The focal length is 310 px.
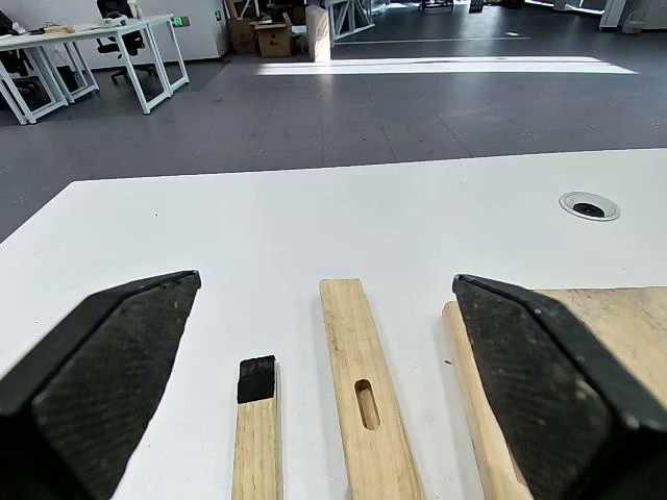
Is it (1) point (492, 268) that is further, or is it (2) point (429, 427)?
(1) point (492, 268)

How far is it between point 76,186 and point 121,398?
546 mm

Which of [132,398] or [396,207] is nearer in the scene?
[132,398]

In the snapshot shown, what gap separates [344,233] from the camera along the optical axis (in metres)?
0.350

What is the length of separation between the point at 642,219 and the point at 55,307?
60.0 centimetres

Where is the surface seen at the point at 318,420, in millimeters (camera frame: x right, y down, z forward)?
(-9, 99, 204)

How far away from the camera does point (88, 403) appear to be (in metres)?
0.055

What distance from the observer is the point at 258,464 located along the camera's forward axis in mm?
180

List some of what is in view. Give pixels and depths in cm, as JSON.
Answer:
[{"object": "crossbar", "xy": [255, 438], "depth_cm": 19.1}]

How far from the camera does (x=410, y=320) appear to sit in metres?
0.258

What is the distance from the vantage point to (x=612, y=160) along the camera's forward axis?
16.96 inches

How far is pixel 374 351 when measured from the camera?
0.228 m

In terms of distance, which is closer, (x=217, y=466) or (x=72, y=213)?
(x=217, y=466)

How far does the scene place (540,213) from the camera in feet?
1.167

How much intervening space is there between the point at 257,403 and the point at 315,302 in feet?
0.324

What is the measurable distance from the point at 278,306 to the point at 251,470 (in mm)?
128

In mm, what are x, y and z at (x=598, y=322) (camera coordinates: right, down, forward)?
(188, 40, 223)

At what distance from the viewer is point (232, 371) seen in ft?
0.770
